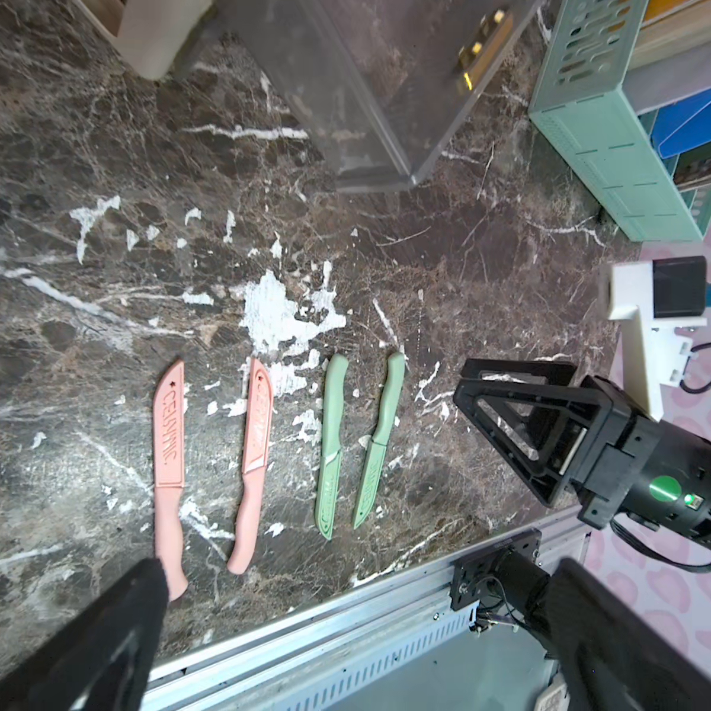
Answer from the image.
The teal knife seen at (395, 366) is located 12 in from the end effector's fingertips.
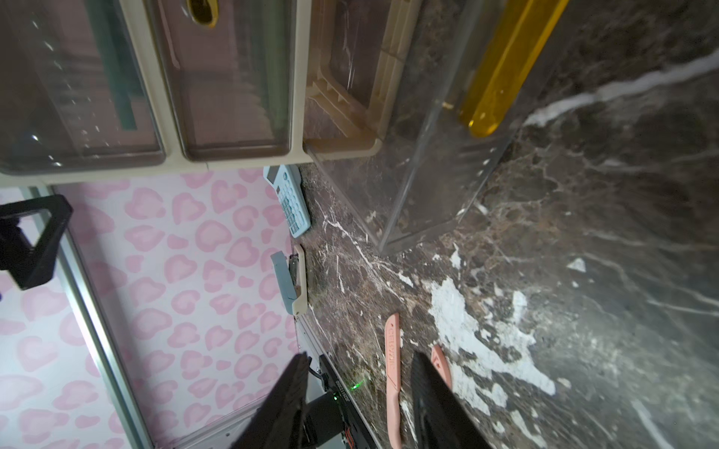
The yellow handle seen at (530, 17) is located 5 in from the end effector's fingertips.
